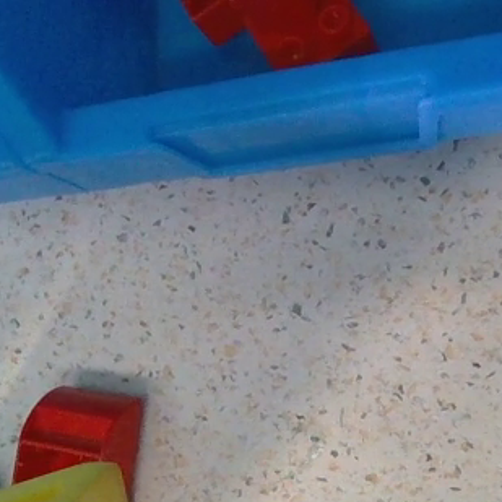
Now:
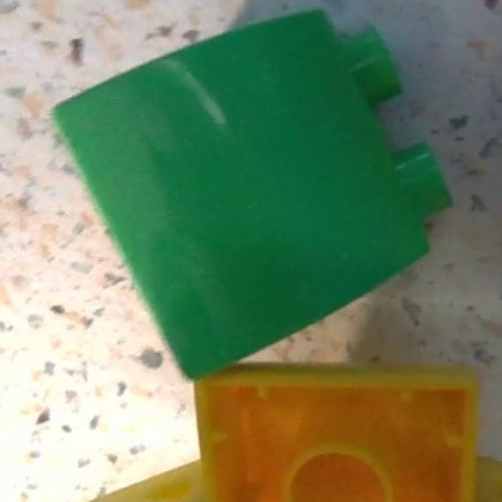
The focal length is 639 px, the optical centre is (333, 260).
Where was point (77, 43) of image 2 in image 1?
out of view
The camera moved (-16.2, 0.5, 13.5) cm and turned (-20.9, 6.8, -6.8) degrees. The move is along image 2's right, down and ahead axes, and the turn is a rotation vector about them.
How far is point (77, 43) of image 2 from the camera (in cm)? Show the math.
Same point in image 1: out of view, so can't triangulate
Estimated depth: about 9.3 cm
